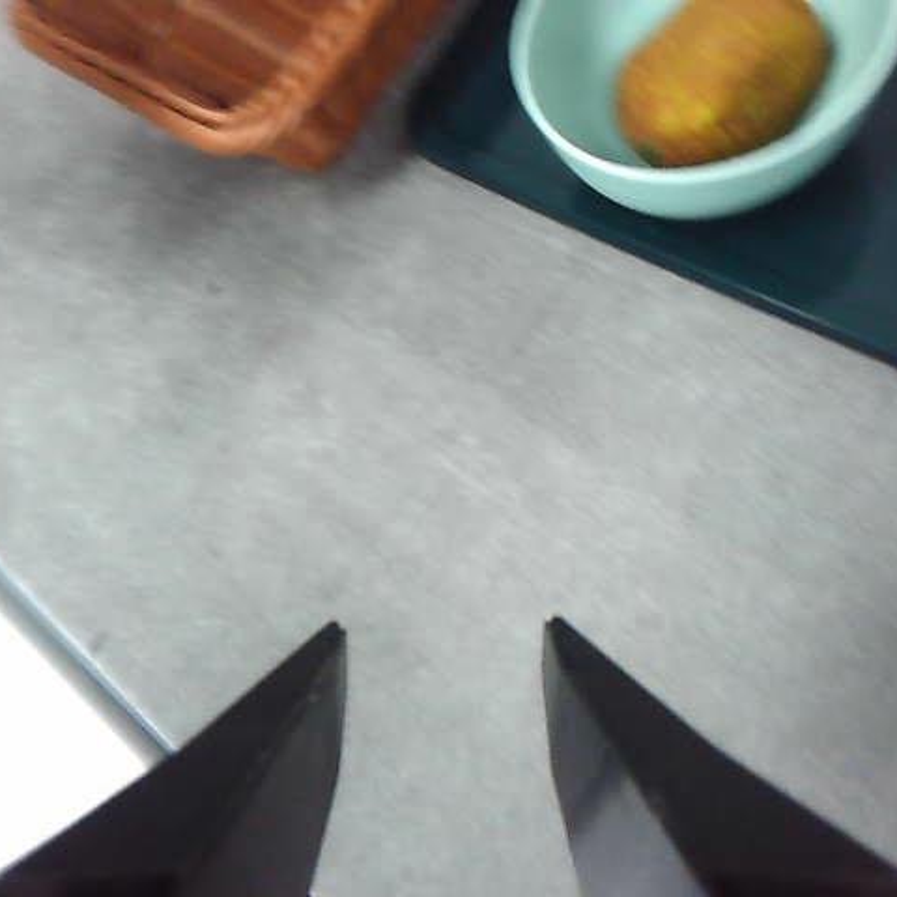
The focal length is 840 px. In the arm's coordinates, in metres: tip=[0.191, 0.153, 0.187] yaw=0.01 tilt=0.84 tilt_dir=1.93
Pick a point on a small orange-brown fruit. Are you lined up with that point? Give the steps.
Small orange-brown fruit: pixel (731, 70)
Going straight down, the gripper lands at: (629, 736)
Gap right in the picture: about 0.059 m
Gap up in the picture: about 0.199 m
Picture right, in the arm's axes = (cos(yaw), sin(yaw)) = (cos(0.01), sin(0.01)) = (1.000, 0.010)
Picture up, in the arm's axes = (-sin(yaw), cos(yaw)) = (-0.010, 1.000)
Move = gap right * picture right + gap up * picture up = 0.059 * (1.000, 0.010) + 0.199 * (-0.010, 1.000) = (0.057, 0.200) m
New position = tip + move = (0.191, 0.153) + (0.057, 0.200) = (0.248, 0.353) m
Length of the move = sqrt(0.057^2 + 0.200^2) = 0.208 m
Lined up (within 0.02 m)? 0.208 >= 0.02, so no
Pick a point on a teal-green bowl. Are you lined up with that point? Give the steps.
Teal-green bowl: pixel (569, 45)
Going straight down, the gripper lands at: (629, 736)
Gap right in the picture: about 0.006 m (measured parallel to the ground, though from here the point appears left of the landing spot)
Gap up in the picture: about 0.235 m
Picture right, in the arm's axes = (cos(yaw), sin(yaw)) = (cos(0.01), sin(0.01)) = (1.000, 0.010)
Picture up, in the arm's axes = (-sin(yaw), cos(yaw)) = (-0.010, 1.000)
Move = gap right * picture right + gap up * picture up = 0.006 * (1.000, 0.010) + 0.235 * (-0.010, 1.000) = (0.004, 0.235) m
New position = tip + move = (0.191, 0.153) + (0.004, 0.235) = (0.195, 0.388) m
Length of the move = sqrt(0.004^2 + 0.235^2) = 0.235 m
Lined up (within 0.02 m)? 0.235 >= 0.02, so no
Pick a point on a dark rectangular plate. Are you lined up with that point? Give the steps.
Dark rectangular plate: pixel (894, 253)
Going straight down, the gripper lands at: (629, 736)
Gap right in the picture: about 0.103 m
Gap up in the picture: about 0.152 m
Picture right, in the arm's axes = (cos(yaw), sin(yaw)) = (cos(0.01), sin(0.01)) = (1.000, 0.010)
Picture up, in the arm's axes = (-sin(yaw), cos(yaw)) = (-0.010, 1.000)
Move = gap right * picture right + gap up * picture up = 0.103 * (1.000, 0.010) + 0.152 * (-0.010, 1.000) = (0.101, 0.153) m
New position = tip + move = (0.191, 0.153) + (0.101, 0.153) = (0.292, 0.306) m
Length of the move = sqrt(0.101^2 + 0.153^2) = 0.183 m
Lined up (within 0.02 m)? 0.183 >= 0.02, so no
